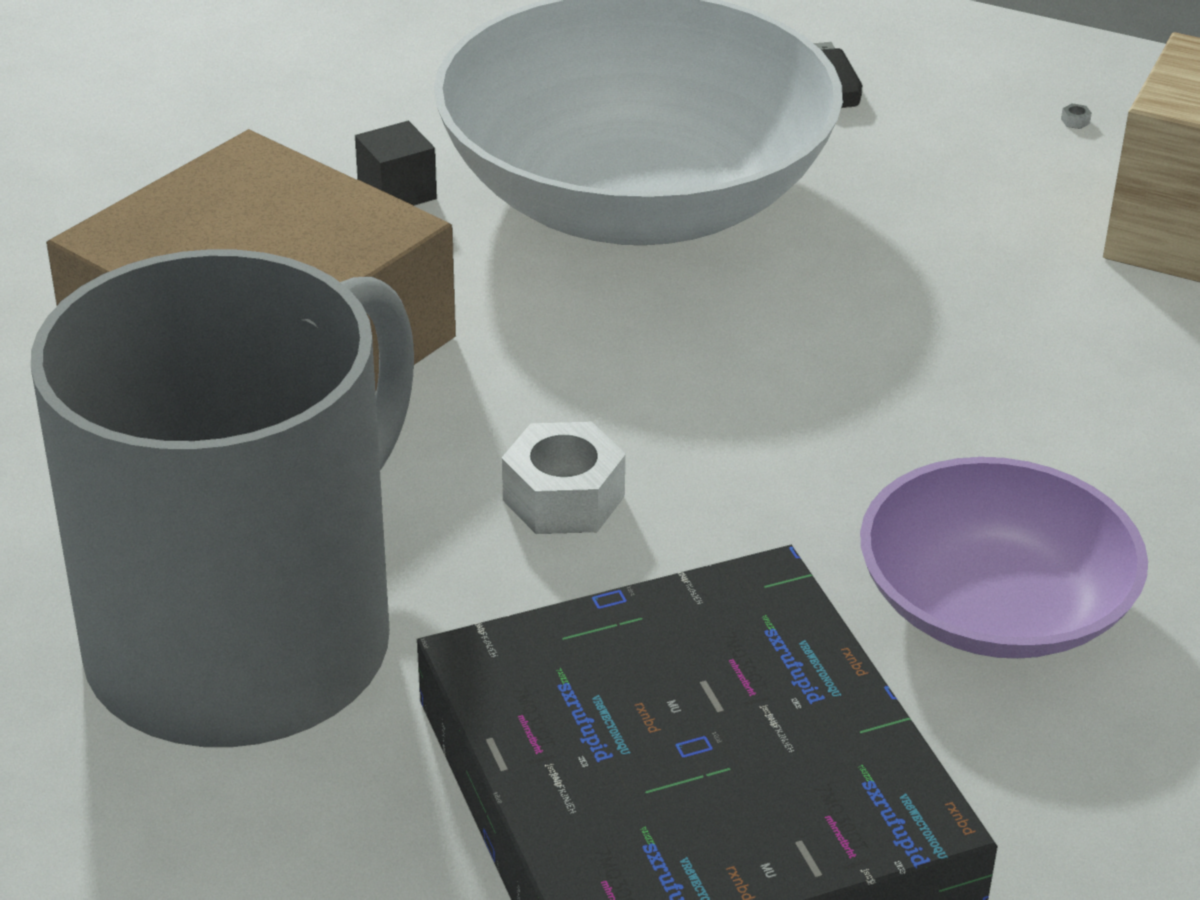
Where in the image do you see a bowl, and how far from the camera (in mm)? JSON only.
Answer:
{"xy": [637, 114], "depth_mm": 870}

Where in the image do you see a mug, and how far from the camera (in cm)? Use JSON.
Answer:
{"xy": [234, 530], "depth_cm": 57.8}

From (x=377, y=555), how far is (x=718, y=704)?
10.1 centimetres

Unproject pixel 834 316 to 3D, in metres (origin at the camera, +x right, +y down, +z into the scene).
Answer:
(0.079, -0.045, 0.783)

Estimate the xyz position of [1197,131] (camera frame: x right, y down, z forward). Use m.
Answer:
(0.197, -0.105, 0.768)

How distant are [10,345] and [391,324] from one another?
0.173 m

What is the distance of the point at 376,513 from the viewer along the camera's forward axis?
62.1 centimetres

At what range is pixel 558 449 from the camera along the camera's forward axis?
70.8 cm

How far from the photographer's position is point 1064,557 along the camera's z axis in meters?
0.681

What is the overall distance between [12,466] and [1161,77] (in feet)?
1.313

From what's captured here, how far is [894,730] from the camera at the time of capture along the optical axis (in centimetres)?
59.7

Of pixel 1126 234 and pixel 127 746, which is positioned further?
pixel 1126 234

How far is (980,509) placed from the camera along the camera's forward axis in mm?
692

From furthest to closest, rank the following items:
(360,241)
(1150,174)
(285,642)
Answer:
(1150,174) > (360,241) > (285,642)

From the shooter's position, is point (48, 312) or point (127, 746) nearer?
point (127, 746)

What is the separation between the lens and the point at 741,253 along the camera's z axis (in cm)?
81.2

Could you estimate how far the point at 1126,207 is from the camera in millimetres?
796

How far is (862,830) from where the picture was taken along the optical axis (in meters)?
0.571

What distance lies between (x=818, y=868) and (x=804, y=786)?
0.088 ft
